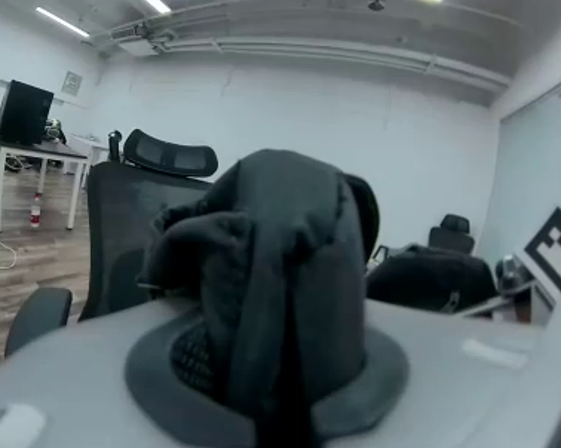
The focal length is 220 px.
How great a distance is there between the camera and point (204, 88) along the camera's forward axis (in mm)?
3182

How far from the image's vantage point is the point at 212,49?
8.605ft

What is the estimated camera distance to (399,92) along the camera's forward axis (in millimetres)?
2449

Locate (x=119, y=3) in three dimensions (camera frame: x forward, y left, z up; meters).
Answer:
(2.181, 2.992, 3.968)

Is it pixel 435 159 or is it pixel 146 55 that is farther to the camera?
pixel 146 55

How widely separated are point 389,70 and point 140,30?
14.078 ft

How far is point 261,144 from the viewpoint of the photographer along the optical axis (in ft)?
9.832

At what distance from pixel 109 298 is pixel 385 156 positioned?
9.621 ft

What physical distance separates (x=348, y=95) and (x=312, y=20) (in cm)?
129.3

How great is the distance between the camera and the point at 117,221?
2.010 ft

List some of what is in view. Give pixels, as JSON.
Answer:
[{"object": "bunched black strap", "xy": [278, 267]}]

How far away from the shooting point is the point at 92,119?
4.110 m

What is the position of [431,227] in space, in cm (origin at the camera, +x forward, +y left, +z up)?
(256.5, -183.9, -11.8)

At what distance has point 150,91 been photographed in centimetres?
349.0

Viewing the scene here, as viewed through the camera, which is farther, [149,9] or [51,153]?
[149,9]

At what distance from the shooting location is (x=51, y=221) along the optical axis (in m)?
1.622

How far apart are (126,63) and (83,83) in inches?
54.72

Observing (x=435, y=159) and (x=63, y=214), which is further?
(x=435, y=159)
